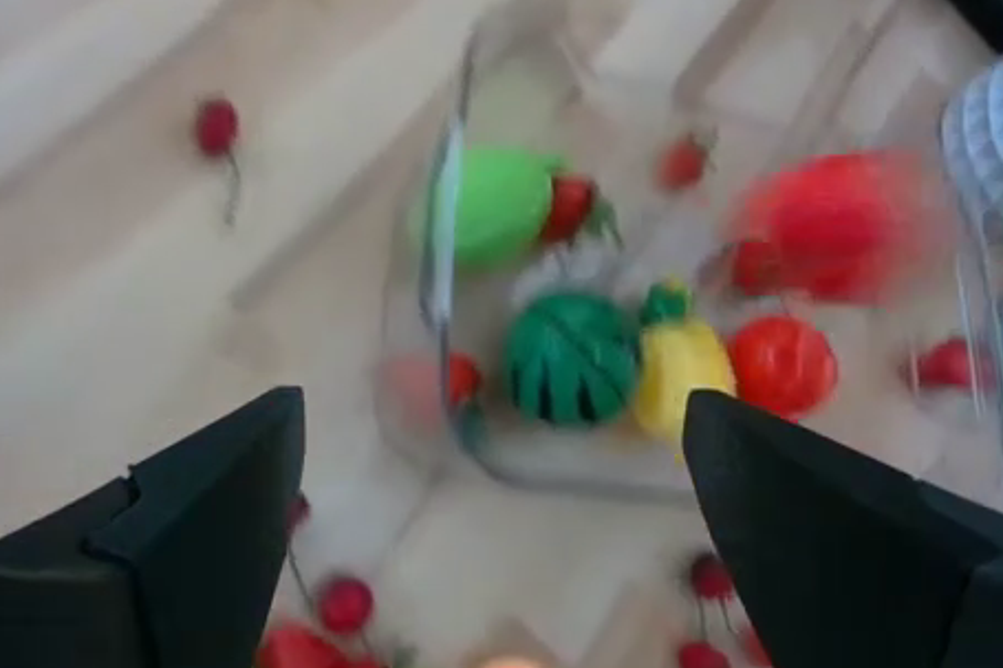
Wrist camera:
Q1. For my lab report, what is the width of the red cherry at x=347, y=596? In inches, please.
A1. 0.9 in

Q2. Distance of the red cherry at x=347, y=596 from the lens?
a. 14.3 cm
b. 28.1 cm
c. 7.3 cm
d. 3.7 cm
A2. b. 28.1 cm

